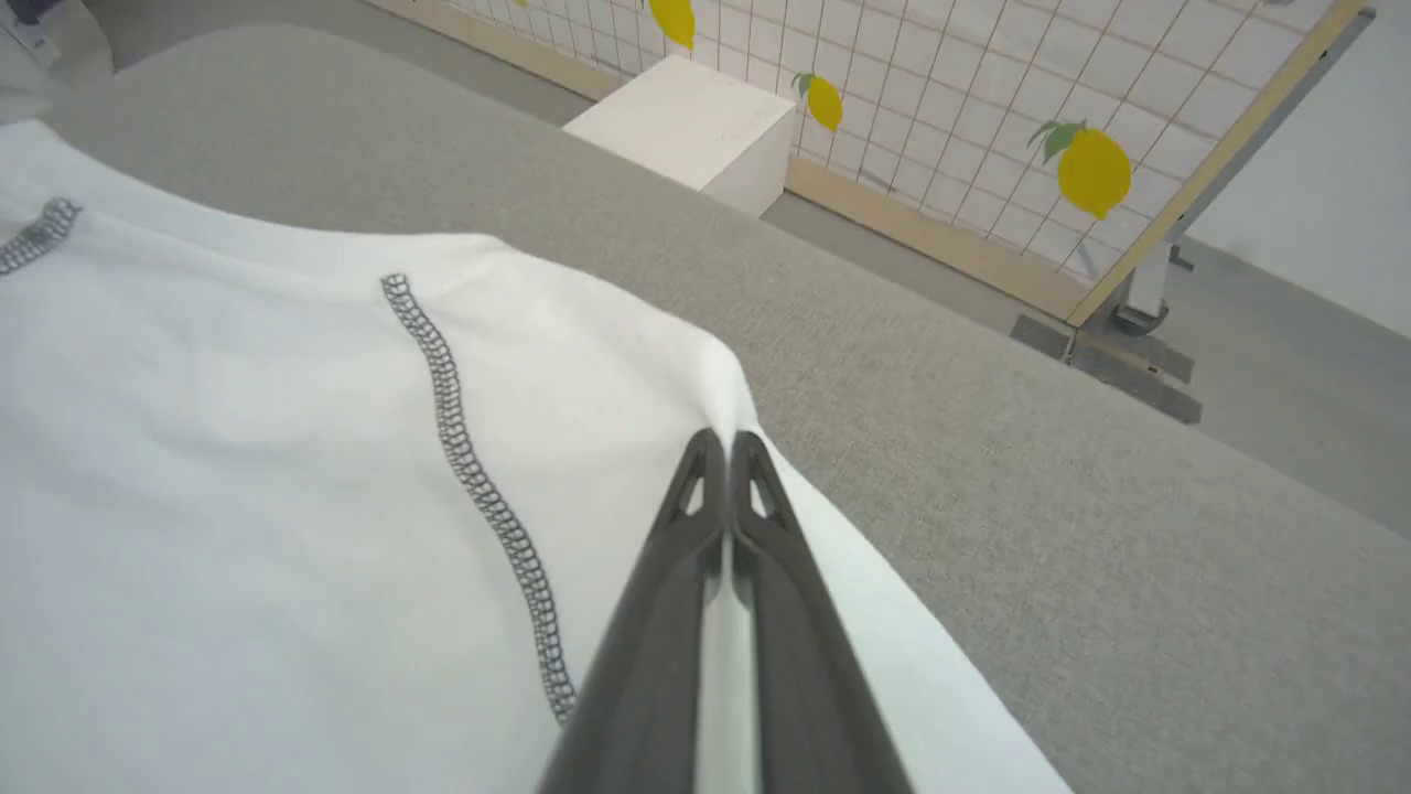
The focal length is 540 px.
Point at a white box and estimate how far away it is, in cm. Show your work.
Pixel: (685, 117)
Edges: (619, 89), (786, 166)
Apparent size = sqrt((786 - 619)**2 + (166 - 89)**2) = 184 px
Physical size ~ 26.4 cm
Depth = focal length * physical size / apparent size = 540 * 26.4 / 184 = 77.5 cm
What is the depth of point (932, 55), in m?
0.613
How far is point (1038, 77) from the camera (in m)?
0.566
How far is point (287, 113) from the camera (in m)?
0.351
